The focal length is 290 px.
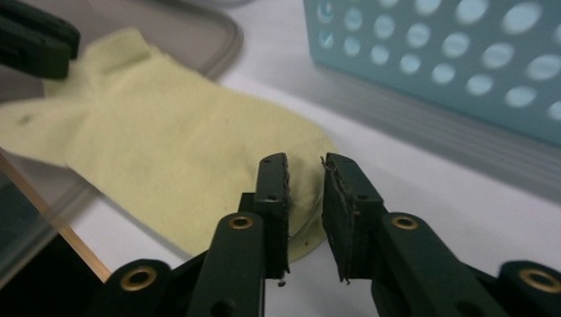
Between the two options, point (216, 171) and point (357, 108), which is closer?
point (216, 171)

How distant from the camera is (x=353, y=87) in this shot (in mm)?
161

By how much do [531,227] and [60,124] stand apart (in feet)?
0.739

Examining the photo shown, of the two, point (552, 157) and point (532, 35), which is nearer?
point (532, 35)

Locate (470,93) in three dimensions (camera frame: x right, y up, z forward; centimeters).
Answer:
(8.5, 2.9, 12.7)

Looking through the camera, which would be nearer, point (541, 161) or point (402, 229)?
point (402, 229)

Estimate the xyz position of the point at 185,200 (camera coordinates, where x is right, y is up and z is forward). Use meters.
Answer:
(-0.039, -0.017, 0.118)

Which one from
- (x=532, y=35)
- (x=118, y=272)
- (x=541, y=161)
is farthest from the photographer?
(x=541, y=161)

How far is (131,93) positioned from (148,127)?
3.4cm

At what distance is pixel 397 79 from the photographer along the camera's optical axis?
14.5 cm

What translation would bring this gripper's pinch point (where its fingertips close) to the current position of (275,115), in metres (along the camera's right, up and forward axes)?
(-0.011, 0.027, 0.026)

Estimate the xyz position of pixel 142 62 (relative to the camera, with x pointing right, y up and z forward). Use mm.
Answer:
(-86, 60, 179)

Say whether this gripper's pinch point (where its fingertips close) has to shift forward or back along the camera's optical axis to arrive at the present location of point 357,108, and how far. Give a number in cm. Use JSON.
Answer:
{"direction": "forward", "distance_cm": 4.1}

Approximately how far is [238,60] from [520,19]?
0.142 meters

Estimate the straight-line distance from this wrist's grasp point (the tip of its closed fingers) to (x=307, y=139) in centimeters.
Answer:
1.7

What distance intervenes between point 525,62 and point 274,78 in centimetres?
11.7

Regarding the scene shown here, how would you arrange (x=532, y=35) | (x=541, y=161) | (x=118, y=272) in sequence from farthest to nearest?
(x=541, y=161) → (x=532, y=35) → (x=118, y=272)

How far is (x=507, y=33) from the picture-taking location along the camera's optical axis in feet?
0.330

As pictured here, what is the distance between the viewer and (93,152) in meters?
0.146

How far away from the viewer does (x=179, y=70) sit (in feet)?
0.571

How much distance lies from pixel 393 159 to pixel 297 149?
0.050m

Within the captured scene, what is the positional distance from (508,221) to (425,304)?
0.302ft

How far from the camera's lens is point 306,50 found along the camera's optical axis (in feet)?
0.601

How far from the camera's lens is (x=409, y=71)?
5.40 inches

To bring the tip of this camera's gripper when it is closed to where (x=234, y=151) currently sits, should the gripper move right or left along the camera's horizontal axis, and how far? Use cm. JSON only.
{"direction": "left", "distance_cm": 2.9}

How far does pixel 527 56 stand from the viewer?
0.102 m

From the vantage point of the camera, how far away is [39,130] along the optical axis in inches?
5.88
